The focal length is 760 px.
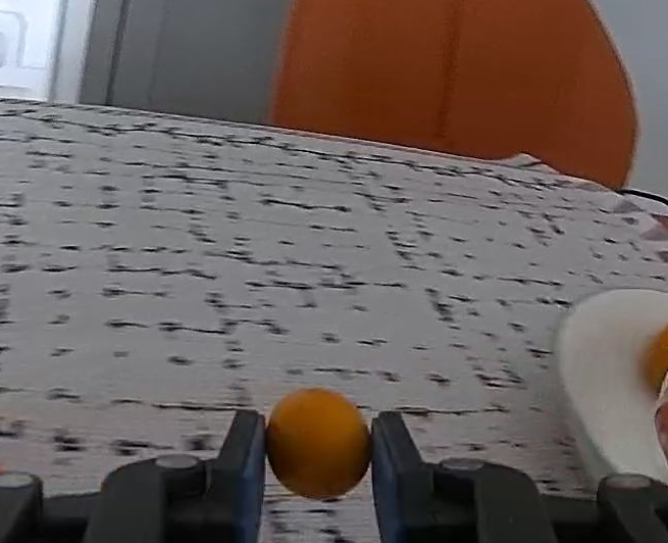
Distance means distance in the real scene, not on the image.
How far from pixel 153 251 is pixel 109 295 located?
4.4 centimetres

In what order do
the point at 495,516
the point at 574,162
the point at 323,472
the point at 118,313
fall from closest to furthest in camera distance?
the point at 495,516, the point at 323,472, the point at 118,313, the point at 574,162

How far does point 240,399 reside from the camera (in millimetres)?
273

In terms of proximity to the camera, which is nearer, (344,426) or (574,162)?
(344,426)

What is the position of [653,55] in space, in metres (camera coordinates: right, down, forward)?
(0.562, -0.375, 1.213)

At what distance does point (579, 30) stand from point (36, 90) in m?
1.202

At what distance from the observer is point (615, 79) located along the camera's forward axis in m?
0.857

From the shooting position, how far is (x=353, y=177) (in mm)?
480

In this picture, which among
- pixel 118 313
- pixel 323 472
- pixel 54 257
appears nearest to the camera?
pixel 323 472

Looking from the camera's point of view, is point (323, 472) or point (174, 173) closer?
point (323, 472)

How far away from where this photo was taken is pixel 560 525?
0.312ft

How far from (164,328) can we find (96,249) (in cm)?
6.4

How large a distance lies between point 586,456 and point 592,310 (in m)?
0.096

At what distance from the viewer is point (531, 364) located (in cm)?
34.6

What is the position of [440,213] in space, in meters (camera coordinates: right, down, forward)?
(0.064, -0.035, 0.456)

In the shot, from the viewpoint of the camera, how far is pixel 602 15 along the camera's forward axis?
1.338 metres

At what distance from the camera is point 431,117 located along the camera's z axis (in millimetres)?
833

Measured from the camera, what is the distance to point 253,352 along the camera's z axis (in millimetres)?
296

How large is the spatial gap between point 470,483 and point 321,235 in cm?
30.1

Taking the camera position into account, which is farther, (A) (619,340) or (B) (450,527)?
(A) (619,340)

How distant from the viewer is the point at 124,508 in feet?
0.286

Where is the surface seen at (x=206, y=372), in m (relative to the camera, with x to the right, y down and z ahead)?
(-0.047, 0.037, 0.277)

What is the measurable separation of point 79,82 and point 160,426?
1.542 meters
